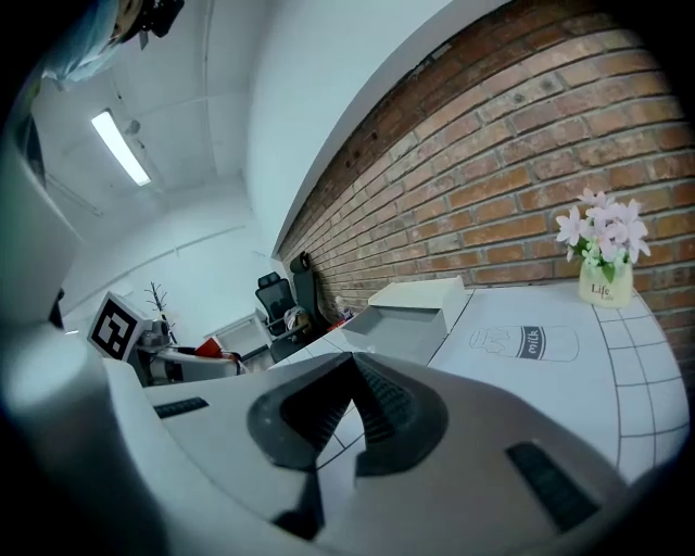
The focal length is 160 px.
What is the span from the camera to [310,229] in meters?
1.252

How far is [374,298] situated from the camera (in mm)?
508

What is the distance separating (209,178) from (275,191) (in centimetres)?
233.1

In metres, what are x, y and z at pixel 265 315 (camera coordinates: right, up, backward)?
(-1.371, -0.656, -2.422)

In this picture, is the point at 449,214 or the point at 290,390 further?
the point at 449,214

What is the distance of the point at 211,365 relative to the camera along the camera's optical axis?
13.5cm

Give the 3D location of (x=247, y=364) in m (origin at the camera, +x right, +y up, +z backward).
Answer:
(-1.673, -1.446, -2.194)

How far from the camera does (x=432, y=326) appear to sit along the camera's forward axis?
28.8cm

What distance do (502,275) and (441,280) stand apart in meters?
0.184

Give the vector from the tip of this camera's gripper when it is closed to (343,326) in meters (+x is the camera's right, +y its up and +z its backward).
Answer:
(-0.013, -0.091, -0.336)

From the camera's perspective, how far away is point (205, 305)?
2068 mm

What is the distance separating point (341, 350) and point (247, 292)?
2.593 m

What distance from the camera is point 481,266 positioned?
1.337 ft

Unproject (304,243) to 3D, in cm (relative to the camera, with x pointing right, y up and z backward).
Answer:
(-42.7, 28.3, -146.3)

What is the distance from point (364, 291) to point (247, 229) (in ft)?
8.327

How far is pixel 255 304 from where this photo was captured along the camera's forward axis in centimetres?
246.1

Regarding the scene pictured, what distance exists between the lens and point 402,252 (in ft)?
2.079

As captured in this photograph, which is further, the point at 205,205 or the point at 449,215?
the point at 205,205

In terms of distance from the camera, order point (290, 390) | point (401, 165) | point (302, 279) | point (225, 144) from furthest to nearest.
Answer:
point (225, 144) > point (302, 279) > point (401, 165) > point (290, 390)

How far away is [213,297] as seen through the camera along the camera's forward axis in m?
2.141

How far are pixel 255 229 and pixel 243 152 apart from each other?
1.252 metres

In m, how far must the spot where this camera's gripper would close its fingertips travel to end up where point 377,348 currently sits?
0.253

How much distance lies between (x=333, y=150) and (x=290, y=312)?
4.311 ft

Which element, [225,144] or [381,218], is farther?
[225,144]

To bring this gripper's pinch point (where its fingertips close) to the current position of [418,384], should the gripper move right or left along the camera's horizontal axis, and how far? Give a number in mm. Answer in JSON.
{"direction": "right", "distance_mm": 38}

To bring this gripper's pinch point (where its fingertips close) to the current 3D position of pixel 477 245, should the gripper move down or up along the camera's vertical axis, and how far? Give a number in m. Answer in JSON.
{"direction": "up", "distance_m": 0.135}

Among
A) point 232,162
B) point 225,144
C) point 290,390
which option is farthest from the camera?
point 232,162
